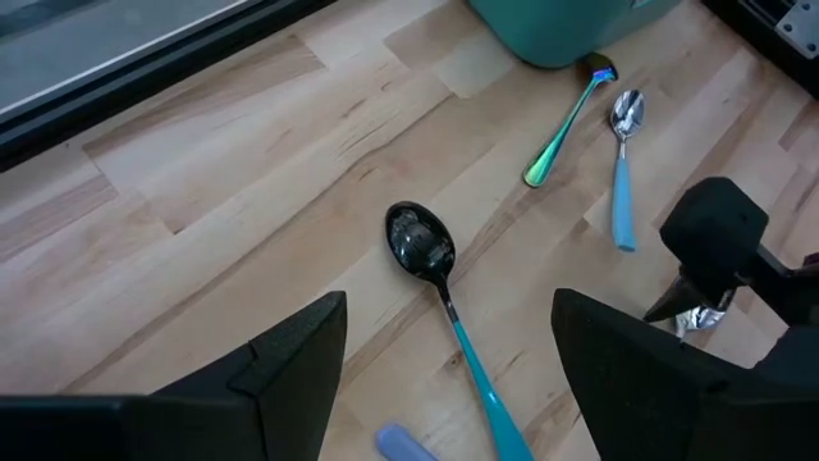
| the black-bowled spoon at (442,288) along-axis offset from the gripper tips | 14.4 centimetres. |
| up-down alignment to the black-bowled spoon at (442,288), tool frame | 7.0 centimetres down. |
